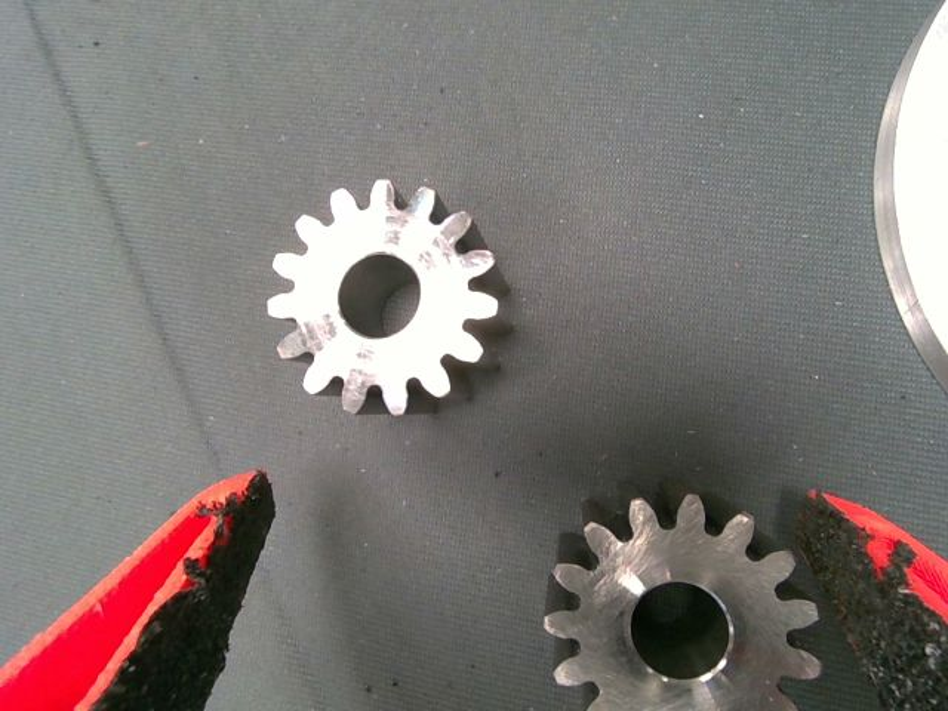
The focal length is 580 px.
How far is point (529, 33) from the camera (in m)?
0.123
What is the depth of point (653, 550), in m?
0.089
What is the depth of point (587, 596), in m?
0.090
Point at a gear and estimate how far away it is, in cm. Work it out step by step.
Location: (640, 569)
Opposite edges: (579, 602), (809, 602)
Apparent size = 809 − 579 = 230 px
Actual size ≈ 3.4 cm
Depth = focal length × actual size ÷ apparent size = 580 × 3.4 ÷ 230 = 8.6 cm
